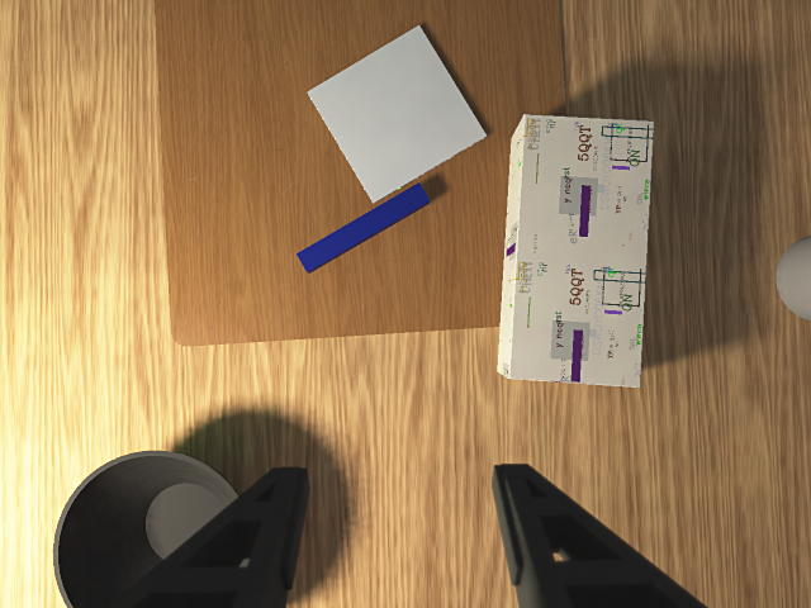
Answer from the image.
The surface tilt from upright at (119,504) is 41°.
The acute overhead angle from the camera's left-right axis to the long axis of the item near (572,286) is 86°.
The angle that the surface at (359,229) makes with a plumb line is 90°.
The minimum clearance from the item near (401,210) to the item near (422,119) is 0.6 cm.
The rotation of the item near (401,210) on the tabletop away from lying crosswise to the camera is 30°.
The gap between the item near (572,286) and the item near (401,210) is 6.0 cm.
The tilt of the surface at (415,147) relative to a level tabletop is 0°.
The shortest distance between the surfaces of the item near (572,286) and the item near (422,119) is 1.9 cm.
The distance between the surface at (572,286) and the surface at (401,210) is 13.6 cm.
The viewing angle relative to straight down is 2°.
